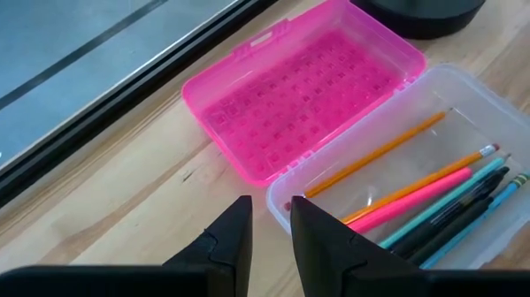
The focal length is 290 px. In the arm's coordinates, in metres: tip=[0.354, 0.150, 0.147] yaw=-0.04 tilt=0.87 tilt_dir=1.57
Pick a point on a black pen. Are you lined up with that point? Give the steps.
Black pen: pixel (412, 241)
Spot straight below the gripper: (271, 271)
Error right in the image ≈ 0.114 m
Error up in the image ≈ 0.020 m
Image right, in the arm's axes = (cos(yaw), sin(yaw)) = (cos(-0.04), sin(-0.04)) = (0.999, -0.040)
Image up, in the arm's axes = (-sin(yaw), cos(yaw)) = (0.040, 0.999)
Move = error right · image right + error up · image up = 0.114 · (0.999, -0.040) + 0.020 · (0.040, 0.999) = (0.115, 0.015) m
Goal = tip + move = (0.354, 0.150) + (0.115, 0.015) = (0.469, 0.165) m
Distance to move = √(0.115² + 0.015²) = 0.116 m
Lined up (within 0.02 m)? 0.116 ≥ 0.02, so no
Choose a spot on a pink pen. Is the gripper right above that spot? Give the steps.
Pink pen: pixel (395, 209)
Spot straight below the gripper: (271, 271)
Error right in the image ≈ 0.105 m
Error up in the image ≈ 0.045 m
Image right, in the arm's axes = (cos(yaw), sin(yaw)) = (cos(-0.04), sin(-0.04)) = (0.999, -0.040)
Image up, in the arm's axes = (-sin(yaw), cos(yaw)) = (0.040, 0.999)
Move = error right · image right + error up · image up = 0.105 · (0.999, -0.040) + 0.045 · (0.040, 0.999) = (0.107, 0.041) m
Goal = tip + move = (0.354, 0.150) + (0.107, 0.041) = (0.461, 0.191) m
Distance to move = √(0.107² + 0.041²) = 0.115 m
Lined up (within 0.02 m)? 0.115 ≥ 0.02, so no
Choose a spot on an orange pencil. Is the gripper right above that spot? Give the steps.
Orange pencil: pixel (491, 148)
Spot straight below the gripper: (271, 271)
Error right in the image ≈ 0.205 m
Error up in the image ≈ 0.100 m
Image right, in the arm's axes = (cos(yaw), sin(yaw)) = (cos(-0.04), sin(-0.04)) = (0.999, -0.040)
Image up, in the arm's axes = (-sin(yaw), cos(yaw)) = (0.040, 0.999)
Move = error right · image right + error up · image up = 0.205 · (0.999, -0.040) + 0.100 · (0.040, 0.999) = (0.209, 0.092) m
Goal = tip + move = (0.354, 0.150) + (0.209, 0.092) = (0.563, 0.242) m
Distance to move = √(0.209² + 0.092²) = 0.228 m
Lined up (within 0.02 m)? 0.228 ≥ 0.02, so no
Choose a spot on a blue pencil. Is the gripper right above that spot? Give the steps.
Blue pencil: pixel (478, 222)
Spot straight below the gripper: (271, 271)
Error right in the image ≈ 0.171 m
Error up in the image ≈ 0.034 m
Image right, in the arm's axes = (cos(yaw), sin(yaw)) = (cos(-0.04), sin(-0.04)) = (0.999, -0.040)
Image up, in the arm's axes = (-sin(yaw), cos(yaw)) = (0.040, 0.999)
Move = error right · image right + error up · image up = 0.171 · (0.999, -0.040) + 0.034 · (0.040, 0.999) = (0.172, 0.027) m
Goal = tip + move = (0.354, 0.150) + (0.172, 0.027) = (0.526, 0.177) m
Distance to move = √(0.172² + 0.027²) = 0.174 m
Lined up (within 0.02 m)? 0.174 ≥ 0.02, so no
